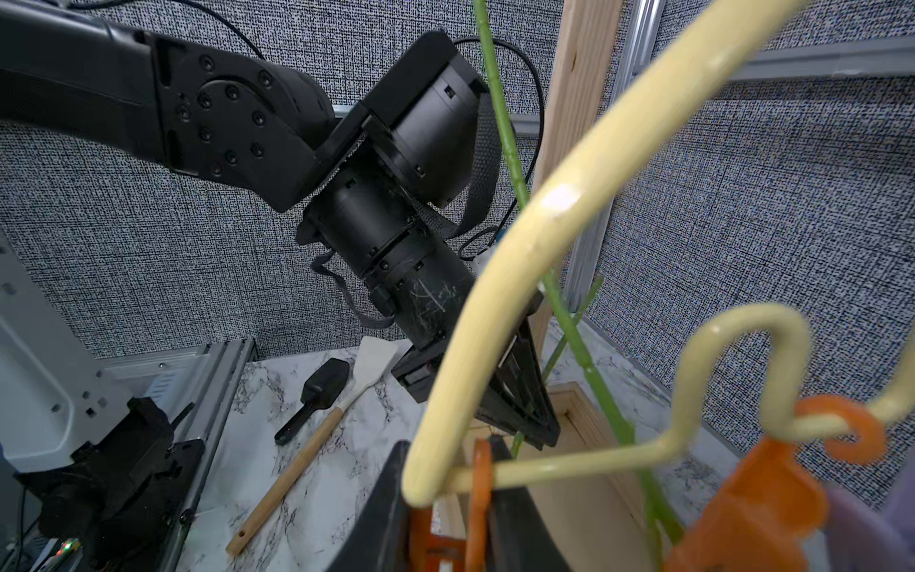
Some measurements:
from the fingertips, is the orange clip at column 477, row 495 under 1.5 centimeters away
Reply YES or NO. NO
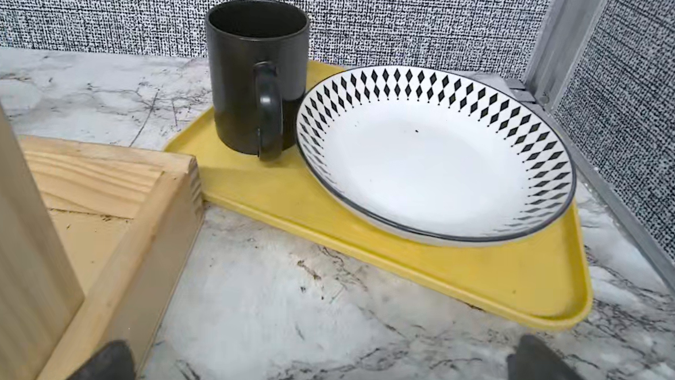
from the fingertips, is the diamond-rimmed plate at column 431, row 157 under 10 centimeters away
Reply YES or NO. NO
